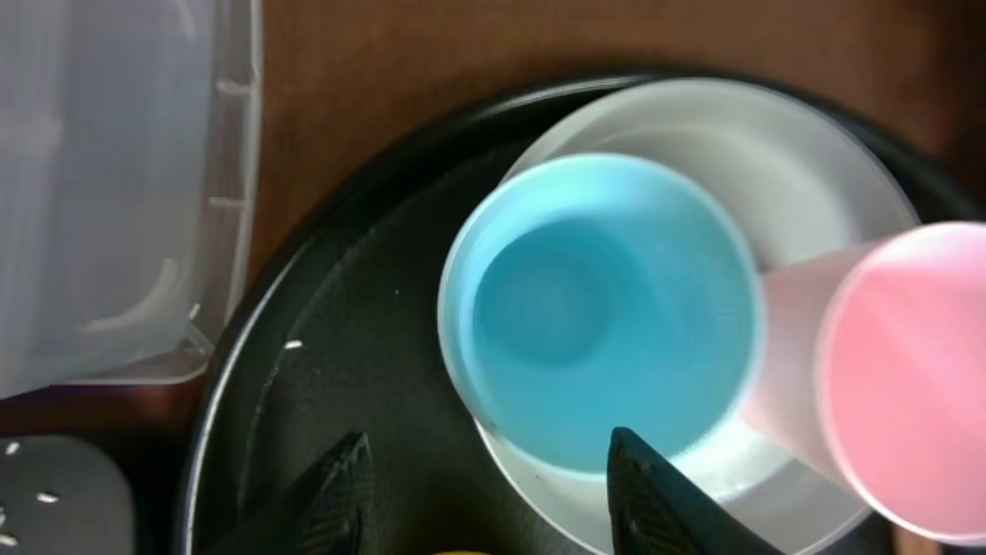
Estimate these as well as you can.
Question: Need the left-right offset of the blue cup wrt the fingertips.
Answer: 0.043 m right

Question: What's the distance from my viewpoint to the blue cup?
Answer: 0.199 m

